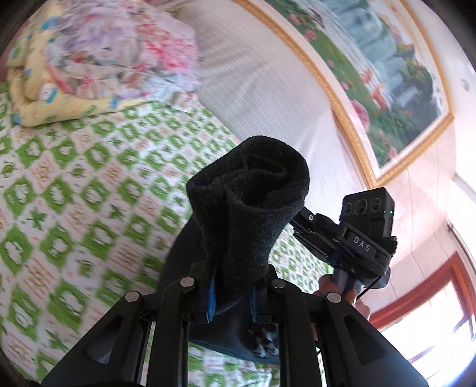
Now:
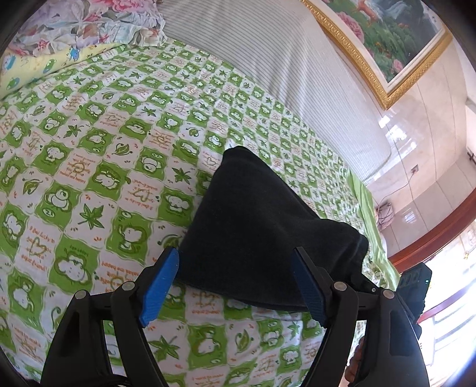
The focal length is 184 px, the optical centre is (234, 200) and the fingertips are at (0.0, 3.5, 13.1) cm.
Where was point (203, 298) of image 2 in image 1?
[212, 357]
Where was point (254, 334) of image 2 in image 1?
[241, 380]
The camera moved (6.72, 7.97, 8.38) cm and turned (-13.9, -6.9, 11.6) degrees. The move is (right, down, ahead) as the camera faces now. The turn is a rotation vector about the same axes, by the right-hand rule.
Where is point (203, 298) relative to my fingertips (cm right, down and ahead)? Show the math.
Match in image 1: (212, 357)
Lens distortion: too large to triangulate
Estimated depth ~ 15.6 cm
Right of the camera ~ -2.9 cm
Down from the camera ~ 9.4 cm
From the fingertips = (right, down, depth) - fingertips = (-2.9, 9.4, 15.6) - (0.0, 3.5, 13.1) = (-2.9, 5.9, 2.5) cm
Between the fingers? no
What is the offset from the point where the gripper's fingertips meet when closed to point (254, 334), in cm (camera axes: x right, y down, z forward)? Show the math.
Match in image 1: (241, 380)
Lens distortion: too large to triangulate
Estimated depth ~ 15.7 cm
Right of the camera ~ 2.2 cm
Down from the camera ~ 14.3 cm
From the fingertips = (right, down, depth) - fingertips = (2.2, 14.3, 15.7) - (0.0, 3.5, 13.1) = (2.2, 10.8, 2.6) cm
Between the fingers? no
